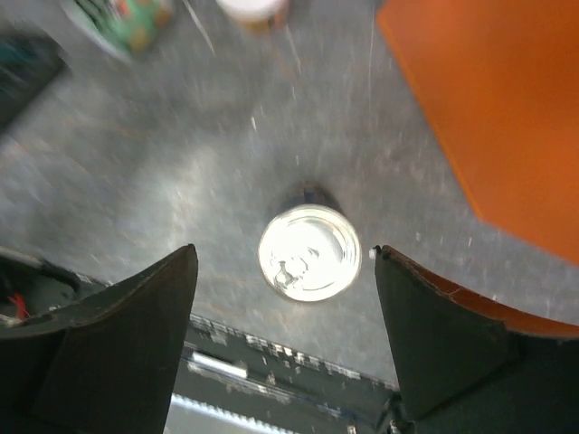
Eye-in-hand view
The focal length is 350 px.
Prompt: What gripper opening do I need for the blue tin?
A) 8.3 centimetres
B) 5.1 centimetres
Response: A

